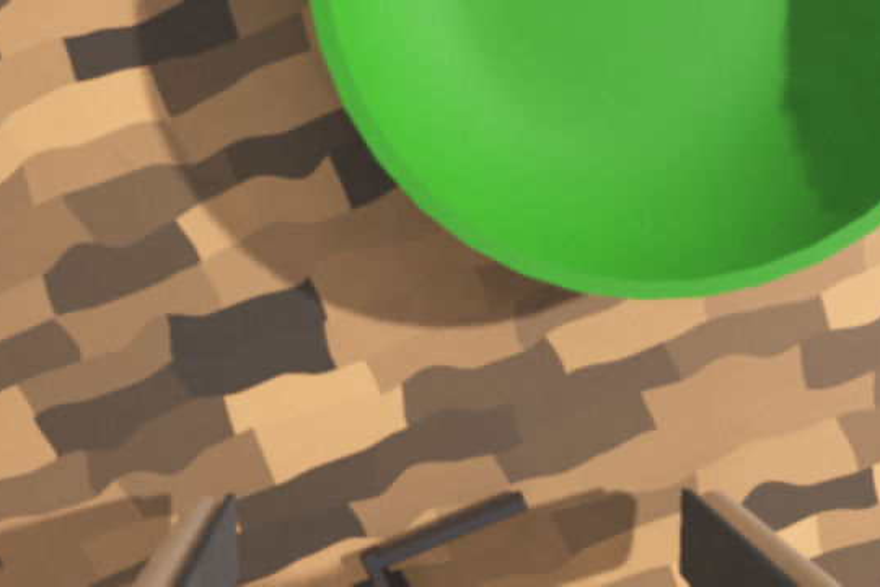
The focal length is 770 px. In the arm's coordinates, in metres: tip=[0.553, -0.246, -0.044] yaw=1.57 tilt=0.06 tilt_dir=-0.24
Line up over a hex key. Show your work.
Hex key: pixel (437, 537)
Going straight down, the gripper lands at: (453, 507)
Gap right in the picture ~ -0.004 m
Gap up in the picture ~ -0.005 m
Picture right, in the arm's axes = (cos(yaw), sin(yaw)) = (cos(1.57), sin(1.57)) = (0.001, 1.000)
Picture up, in the arm's axes = (-sin(yaw), cos(yaw)) = (-1.000, 0.001)
Move = gap right * picture right + gap up * picture up = -0.004 * (0.001, 1.000) + (-0.005) * (-1.000, 0.001) = (0.005, -0.004) m
Goal = tip + move = (0.553, -0.246) + (0.005, -0.004) = (0.558, -0.250) m
Distance to move = sqrt(0.005**2 + (-0.004)**2) = 0.006 m
Lined up to begin with (within 0.02 m)? 0.006 < 0.02, so yes
